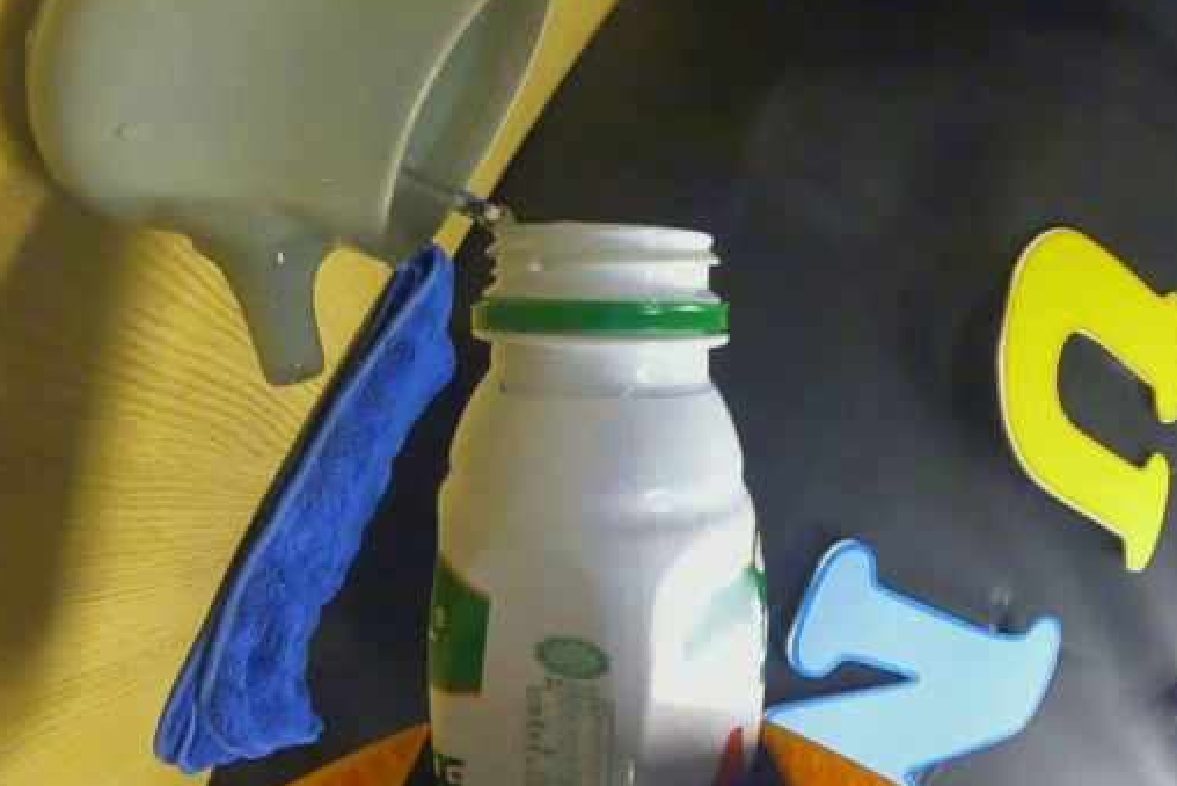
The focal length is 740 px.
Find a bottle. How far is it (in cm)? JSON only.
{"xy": [596, 617], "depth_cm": 8.9}
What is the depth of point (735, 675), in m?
0.101
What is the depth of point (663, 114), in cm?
57.3
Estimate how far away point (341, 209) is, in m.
0.083
